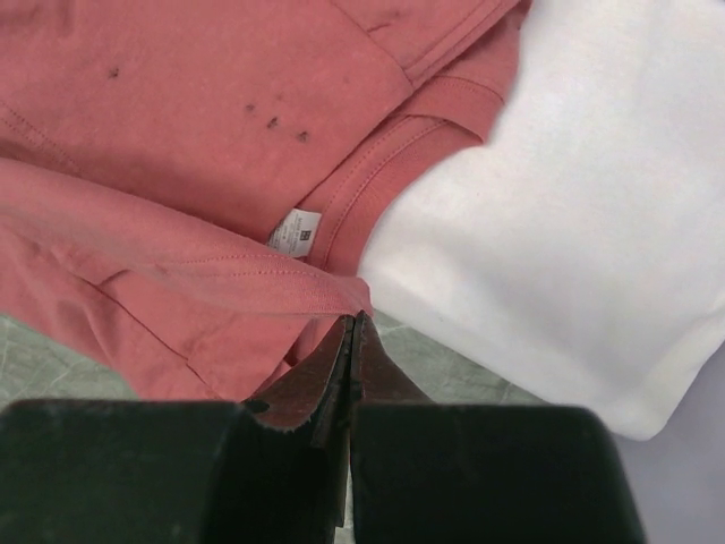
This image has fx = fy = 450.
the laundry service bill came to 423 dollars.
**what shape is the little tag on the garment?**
the part that shows looks roughly rectangular.

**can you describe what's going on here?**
a dark gripper is pinching the edge of a dusty-red garment and pulling up a fold of it. a white piece of fabric lies to the right, and a greenish surface with pale veins shows underneath.

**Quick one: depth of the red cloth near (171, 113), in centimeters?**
21.8

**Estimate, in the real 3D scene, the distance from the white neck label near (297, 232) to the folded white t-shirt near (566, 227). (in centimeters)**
14.0

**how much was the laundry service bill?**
it was 423 dollars.

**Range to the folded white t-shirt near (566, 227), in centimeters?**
23.3

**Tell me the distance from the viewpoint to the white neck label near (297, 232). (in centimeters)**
21.8

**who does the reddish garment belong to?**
i can't tell who owns it from the photo.

